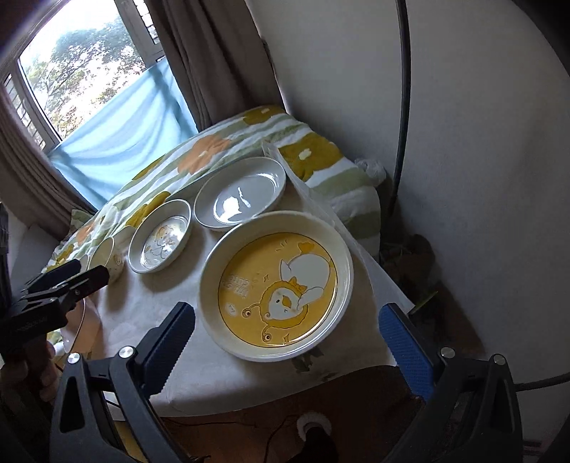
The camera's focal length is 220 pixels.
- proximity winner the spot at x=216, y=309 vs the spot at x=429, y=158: The spot at x=216, y=309.
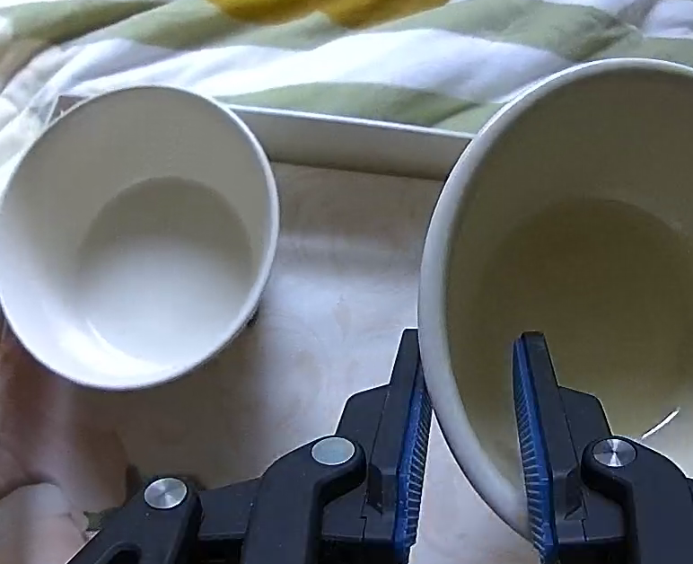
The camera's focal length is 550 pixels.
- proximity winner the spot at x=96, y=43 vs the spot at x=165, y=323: The spot at x=165, y=323.
